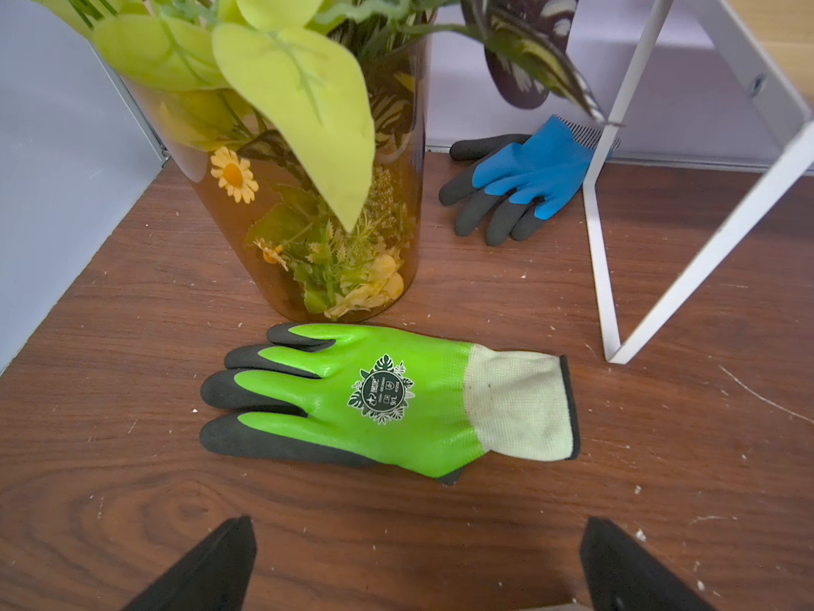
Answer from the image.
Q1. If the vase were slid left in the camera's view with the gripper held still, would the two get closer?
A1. no

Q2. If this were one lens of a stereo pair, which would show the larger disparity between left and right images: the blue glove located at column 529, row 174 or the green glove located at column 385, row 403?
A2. the green glove

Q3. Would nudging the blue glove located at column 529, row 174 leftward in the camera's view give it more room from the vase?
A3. no

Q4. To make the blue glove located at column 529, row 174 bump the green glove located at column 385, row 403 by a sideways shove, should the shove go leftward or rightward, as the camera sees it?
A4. leftward

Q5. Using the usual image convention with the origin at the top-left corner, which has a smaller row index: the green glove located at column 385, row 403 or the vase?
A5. the vase

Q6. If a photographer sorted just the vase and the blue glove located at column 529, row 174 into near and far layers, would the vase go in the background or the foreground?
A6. the foreground

